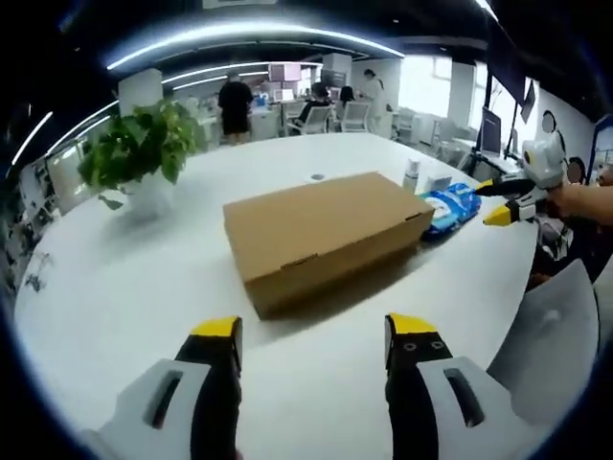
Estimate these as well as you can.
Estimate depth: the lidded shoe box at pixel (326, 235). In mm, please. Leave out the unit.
232

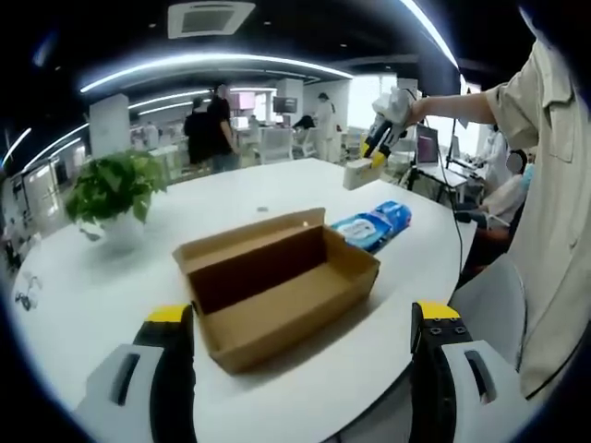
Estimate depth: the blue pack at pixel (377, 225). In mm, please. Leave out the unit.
507

